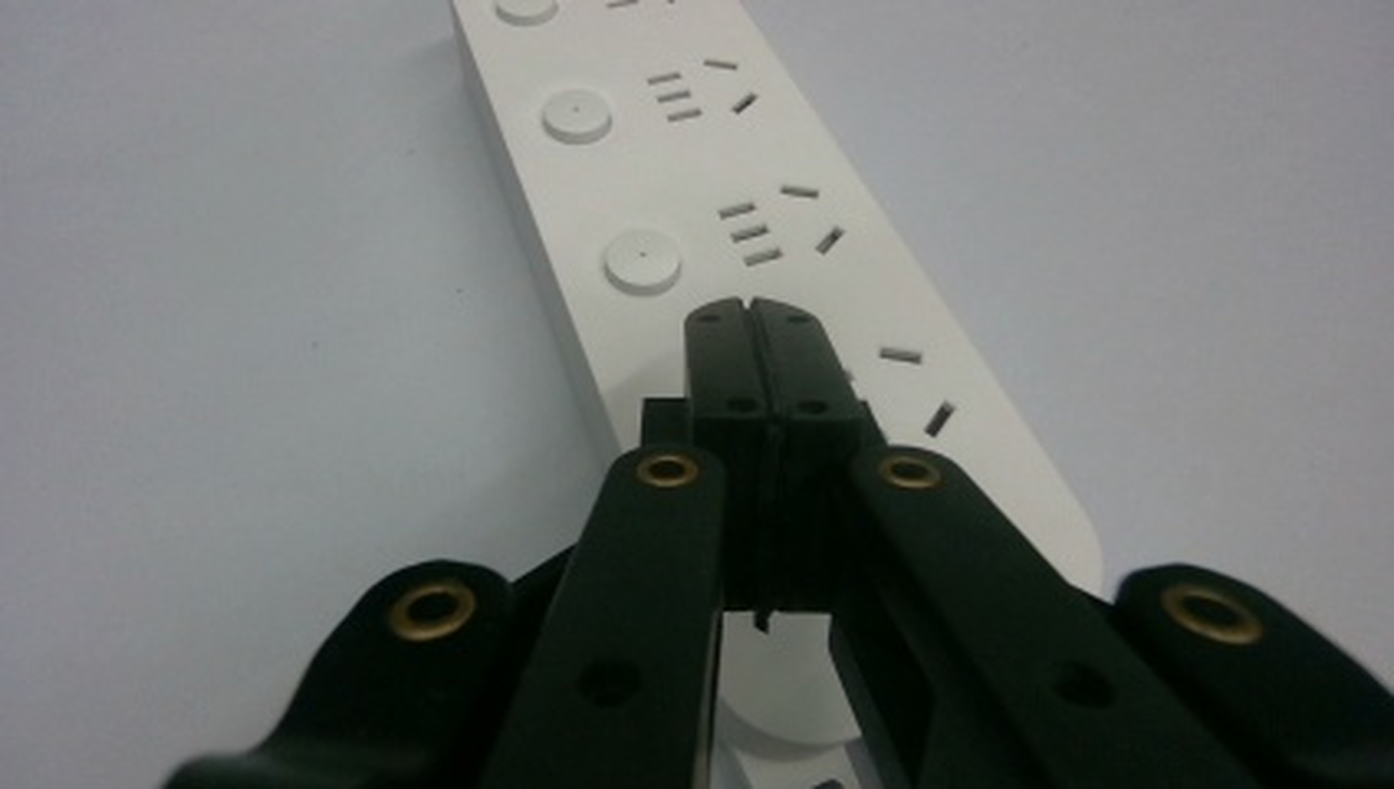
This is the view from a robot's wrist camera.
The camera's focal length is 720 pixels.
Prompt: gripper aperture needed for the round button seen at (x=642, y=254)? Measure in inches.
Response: Something like 0.5 inches.

